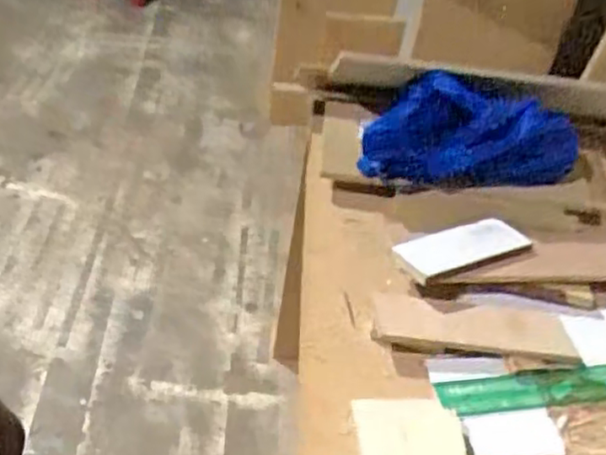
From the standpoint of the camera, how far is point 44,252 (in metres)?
1.95

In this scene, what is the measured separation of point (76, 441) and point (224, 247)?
0.71 m

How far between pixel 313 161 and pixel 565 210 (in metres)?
0.35

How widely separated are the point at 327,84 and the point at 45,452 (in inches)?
43.38

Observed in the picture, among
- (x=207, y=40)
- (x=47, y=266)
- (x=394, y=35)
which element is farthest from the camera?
(x=207, y=40)

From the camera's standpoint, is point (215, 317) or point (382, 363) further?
point (215, 317)

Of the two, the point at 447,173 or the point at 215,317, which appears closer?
the point at 447,173

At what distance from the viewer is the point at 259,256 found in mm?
1844

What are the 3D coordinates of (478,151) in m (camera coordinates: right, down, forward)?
(0.225, -0.098, 0.911)

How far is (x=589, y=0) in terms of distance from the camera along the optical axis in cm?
154.5

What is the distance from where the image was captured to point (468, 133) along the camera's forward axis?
35.18 inches

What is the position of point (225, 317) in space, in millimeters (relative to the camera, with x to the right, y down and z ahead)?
(-207, 238, 1727)

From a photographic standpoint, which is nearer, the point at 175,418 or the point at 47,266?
the point at 175,418

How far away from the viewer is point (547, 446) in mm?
729

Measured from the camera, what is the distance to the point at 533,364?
783 millimetres

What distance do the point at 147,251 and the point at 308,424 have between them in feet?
4.38

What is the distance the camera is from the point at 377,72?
0.93m

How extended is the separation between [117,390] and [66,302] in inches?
13.59

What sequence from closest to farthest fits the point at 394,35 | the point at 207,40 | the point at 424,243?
the point at 424,243
the point at 394,35
the point at 207,40

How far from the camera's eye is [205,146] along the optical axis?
7.053ft

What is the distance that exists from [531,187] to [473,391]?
0.33 m

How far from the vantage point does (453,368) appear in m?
0.78

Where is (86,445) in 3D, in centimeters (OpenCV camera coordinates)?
(-51.4, 51.9, 148.9)
